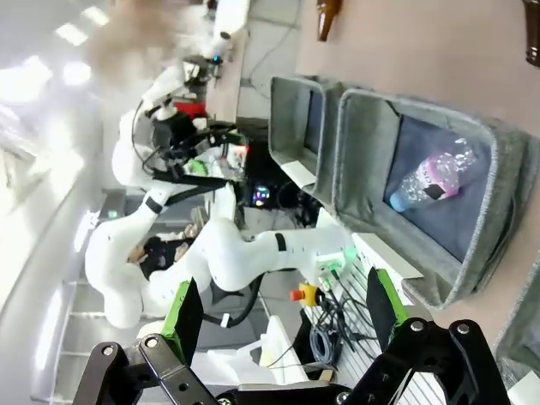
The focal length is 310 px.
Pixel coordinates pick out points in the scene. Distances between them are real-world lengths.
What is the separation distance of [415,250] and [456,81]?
263 mm

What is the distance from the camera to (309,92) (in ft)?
2.523

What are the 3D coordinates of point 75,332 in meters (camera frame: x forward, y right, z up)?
(2.686, -2.107, -1.384)

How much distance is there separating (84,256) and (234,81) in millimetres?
3446

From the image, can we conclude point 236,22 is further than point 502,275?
Yes

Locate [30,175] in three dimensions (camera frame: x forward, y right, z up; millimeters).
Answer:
(2517, -2456, 292)

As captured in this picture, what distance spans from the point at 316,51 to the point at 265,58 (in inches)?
48.86

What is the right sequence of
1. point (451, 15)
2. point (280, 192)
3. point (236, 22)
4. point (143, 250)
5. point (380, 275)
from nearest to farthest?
point (380, 275) < point (451, 15) < point (236, 22) < point (143, 250) < point (280, 192)

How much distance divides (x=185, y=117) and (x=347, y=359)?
81.7 centimetres

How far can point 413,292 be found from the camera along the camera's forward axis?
1.168ft

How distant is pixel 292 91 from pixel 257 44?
131.6cm

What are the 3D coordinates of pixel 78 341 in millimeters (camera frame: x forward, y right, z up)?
(2616, -2026, -1445)

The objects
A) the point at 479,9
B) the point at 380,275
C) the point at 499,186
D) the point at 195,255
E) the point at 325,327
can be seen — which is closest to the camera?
the point at 380,275

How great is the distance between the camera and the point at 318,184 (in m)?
0.610

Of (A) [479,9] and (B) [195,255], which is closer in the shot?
(A) [479,9]

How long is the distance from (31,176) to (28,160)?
0.540ft

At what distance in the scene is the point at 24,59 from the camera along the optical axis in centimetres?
210.5

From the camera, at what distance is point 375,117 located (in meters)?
0.488

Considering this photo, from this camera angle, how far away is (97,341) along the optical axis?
2.698m

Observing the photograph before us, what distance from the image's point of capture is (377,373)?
0.251 ft

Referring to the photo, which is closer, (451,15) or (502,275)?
(502,275)

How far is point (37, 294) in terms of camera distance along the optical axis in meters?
2.465

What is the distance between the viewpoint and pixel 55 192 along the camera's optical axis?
10.279 feet
